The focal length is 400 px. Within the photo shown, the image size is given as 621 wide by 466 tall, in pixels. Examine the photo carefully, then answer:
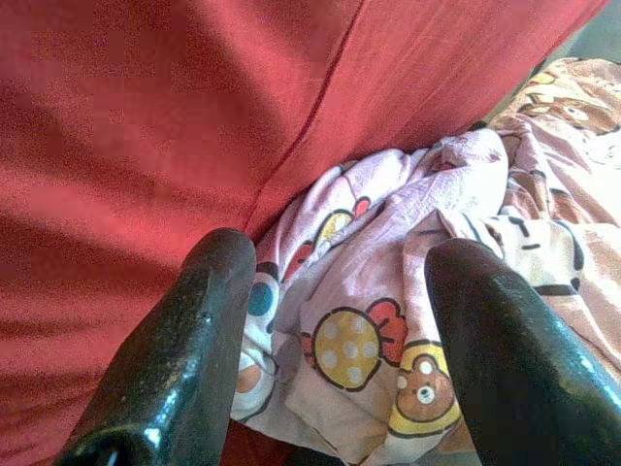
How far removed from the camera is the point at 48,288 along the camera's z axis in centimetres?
17.1

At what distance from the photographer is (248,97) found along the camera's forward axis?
0.168 meters

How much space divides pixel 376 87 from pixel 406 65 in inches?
1.29

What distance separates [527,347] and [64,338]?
22.1 cm

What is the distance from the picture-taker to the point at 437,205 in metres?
0.408

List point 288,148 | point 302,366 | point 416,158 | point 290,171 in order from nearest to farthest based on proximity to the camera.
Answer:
1. point 288,148
2. point 290,171
3. point 302,366
4. point 416,158

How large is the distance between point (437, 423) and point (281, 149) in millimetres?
236

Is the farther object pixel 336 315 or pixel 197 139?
pixel 336 315

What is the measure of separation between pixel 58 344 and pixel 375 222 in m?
0.286

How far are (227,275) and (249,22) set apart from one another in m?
0.101

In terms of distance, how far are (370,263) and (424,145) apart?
0.289 metres

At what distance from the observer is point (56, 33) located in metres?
0.100

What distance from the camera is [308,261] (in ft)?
1.196

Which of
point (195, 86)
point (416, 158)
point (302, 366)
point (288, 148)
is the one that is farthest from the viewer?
point (416, 158)

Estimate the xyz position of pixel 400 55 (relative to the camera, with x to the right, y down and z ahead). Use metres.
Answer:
(0.064, -0.127, 0.276)

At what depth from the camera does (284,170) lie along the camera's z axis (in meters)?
0.281

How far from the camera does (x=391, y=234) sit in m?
0.385

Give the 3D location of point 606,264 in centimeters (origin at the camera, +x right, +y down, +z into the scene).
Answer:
(29.7, 3.1, 38.5)

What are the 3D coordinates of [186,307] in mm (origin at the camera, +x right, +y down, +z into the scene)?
(-21, 13, 67)

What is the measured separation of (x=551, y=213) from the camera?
532 millimetres

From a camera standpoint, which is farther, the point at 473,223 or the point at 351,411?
the point at 473,223

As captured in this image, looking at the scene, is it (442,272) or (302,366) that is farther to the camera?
(302,366)

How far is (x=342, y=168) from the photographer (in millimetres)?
436
